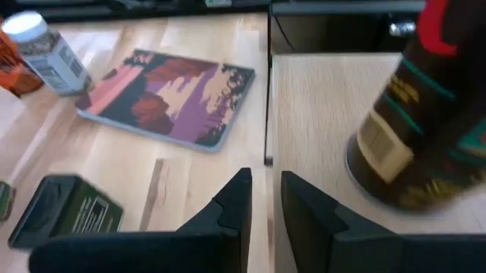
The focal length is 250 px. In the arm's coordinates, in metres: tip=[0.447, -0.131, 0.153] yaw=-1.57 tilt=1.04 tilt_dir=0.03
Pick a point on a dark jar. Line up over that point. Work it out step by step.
Dark jar: pixel (425, 114)
Where the gripper would land: (263, 260)
Error right in the image ≈ 0.044 m
Error up in the image ≈ -0.004 m
Image right, in the arm's axes = (cos(yaw), sin(yaw)) = (cos(-1.57), sin(-1.57)) = (0.001, -1.000)
Image up, in the arm's axes = (-sin(yaw), cos(yaw)) = (1.000, 0.001)
Move = error right · image right + error up · image up = 0.044 · (0.001, -1.000) + (-0.004) · (1.000, 0.001) = (-0.004, -0.044) m
New position = tip + move = (0.447, -0.131) + (-0.004, -0.044) = (0.443, -0.175) m
Length of the move = √((-0.004)² + (-0.044)²) = 0.044 m
Lined up before moving (within 0.02 m)? 0.044 ≥ 0.02, so no
